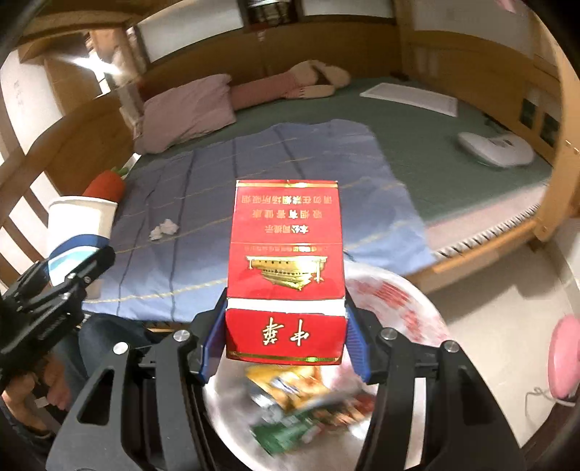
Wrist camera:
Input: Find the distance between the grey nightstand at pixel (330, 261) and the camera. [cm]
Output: grey nightstand not visible
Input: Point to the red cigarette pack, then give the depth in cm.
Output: (286, 268), 10.1 cm
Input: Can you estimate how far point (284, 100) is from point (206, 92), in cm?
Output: approximately 42.0 cm
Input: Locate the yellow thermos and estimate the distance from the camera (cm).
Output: not in this picture
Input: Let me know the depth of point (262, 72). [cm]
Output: approximately 119.8 cm
